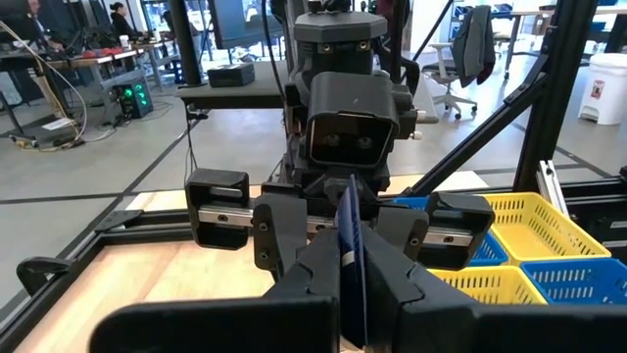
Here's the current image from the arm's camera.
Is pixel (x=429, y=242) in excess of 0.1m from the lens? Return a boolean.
true
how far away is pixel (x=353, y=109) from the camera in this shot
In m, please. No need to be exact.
0.16m
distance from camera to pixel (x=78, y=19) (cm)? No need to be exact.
412cm
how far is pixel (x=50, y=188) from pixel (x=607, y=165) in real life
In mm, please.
4545mm
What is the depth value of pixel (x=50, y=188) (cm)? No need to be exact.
271cm
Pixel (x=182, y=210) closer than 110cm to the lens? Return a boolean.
true
